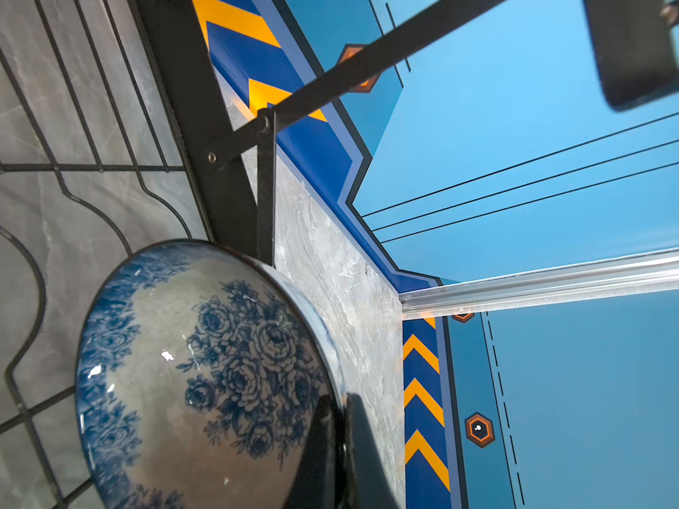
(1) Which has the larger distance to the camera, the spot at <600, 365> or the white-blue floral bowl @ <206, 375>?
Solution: the spot at <600, 365>
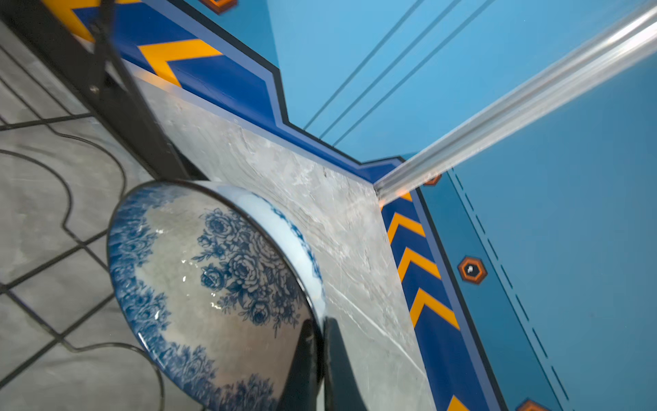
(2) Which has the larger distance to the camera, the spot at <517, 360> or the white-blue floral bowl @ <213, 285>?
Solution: the spot at <517, 360>
